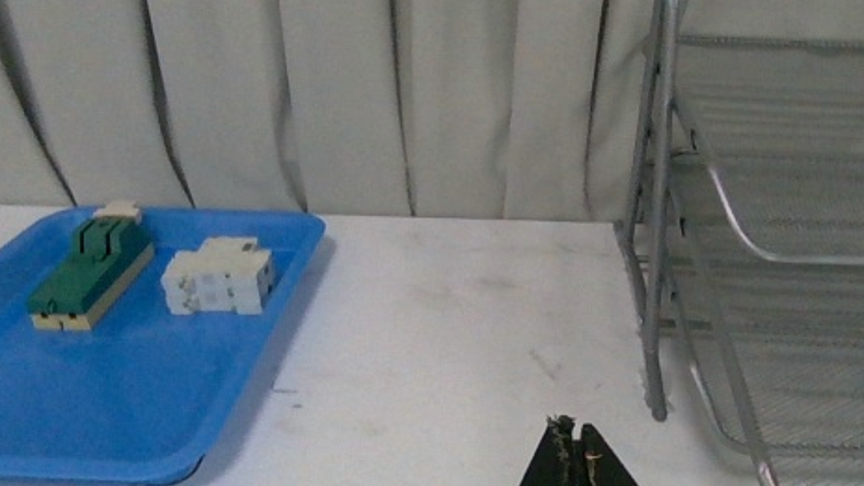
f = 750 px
Query: Estimate the white blocky component located at (218, 278)'s real width, not how big it looks in the image. [cm] Use a full sentence.
Result: In reality, the white blocky component located at (218, 278) is 8.5 cm wide.
Query: I'm wondering whether the green-topped beige block located at (90, 274) is less wide than 3 cm. (Y/N)
Result: N
Query: How much does the green-topped beige block located at (90, 274) measure along its longest side (cm)? Use a full sentence.
Result: The estimated length of the green-topped beige block located at (90, 274) is 12.7 cm.
Query: Seen from the camera, which is farther off, the rack located at (663, 198) or the green-topped beige block located at (90, 274)? Use a full sentence.
Result: Comparing how far the rack located at (663, 198) and the green-topped beige block located at (90, 274) are from the camera, the farther is the green-topped beige block.
